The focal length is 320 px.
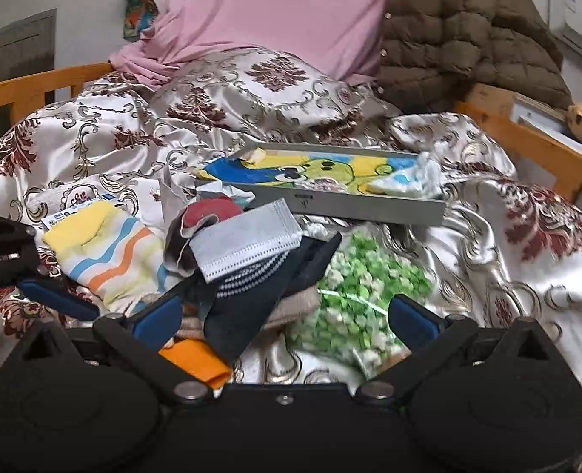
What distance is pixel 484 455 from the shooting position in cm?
3.7

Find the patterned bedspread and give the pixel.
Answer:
(544, 272)

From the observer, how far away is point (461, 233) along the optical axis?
1.459 ft

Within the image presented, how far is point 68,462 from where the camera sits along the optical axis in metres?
0.033

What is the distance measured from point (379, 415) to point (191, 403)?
0.037 metres

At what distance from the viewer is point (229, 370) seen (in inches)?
7.54

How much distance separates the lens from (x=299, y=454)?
4.4cm

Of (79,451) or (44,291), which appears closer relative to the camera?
(79,451)

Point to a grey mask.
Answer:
[246,242]

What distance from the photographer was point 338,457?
0.142 ft

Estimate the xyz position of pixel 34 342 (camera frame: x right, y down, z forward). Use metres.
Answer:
(-0.075, 0.030, 0.066)

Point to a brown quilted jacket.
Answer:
[459, 29]

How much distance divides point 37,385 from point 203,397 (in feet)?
0.126

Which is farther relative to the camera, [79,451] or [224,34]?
[224,34]

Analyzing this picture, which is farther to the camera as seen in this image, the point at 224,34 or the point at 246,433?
the point at 224,34

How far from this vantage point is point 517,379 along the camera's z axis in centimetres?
5.2

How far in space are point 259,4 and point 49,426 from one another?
1.397 meters

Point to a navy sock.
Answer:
(263, 301)

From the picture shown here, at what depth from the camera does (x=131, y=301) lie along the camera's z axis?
224 millimetres

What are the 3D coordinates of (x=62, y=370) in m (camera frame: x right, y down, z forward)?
(-0.051, 0.029, 0.053)

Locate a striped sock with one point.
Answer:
(110,258)

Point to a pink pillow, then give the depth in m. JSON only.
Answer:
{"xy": [281, 21], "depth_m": 1.077}

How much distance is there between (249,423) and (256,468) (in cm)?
1.0
